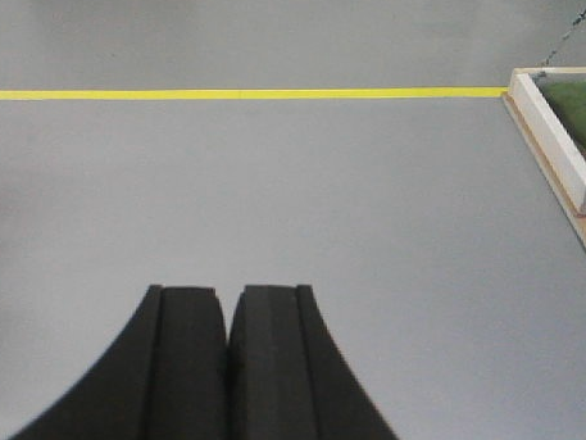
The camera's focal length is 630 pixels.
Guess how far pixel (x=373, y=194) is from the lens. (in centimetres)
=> 152.0 centimetres
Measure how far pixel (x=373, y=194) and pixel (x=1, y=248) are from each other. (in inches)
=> 33.9 inches
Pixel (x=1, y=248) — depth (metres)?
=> 1.371 metres
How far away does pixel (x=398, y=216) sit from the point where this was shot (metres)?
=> 1.465 metres
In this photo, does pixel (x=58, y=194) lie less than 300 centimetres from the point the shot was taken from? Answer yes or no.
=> Yes
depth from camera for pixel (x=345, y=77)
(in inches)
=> 77.0 inches
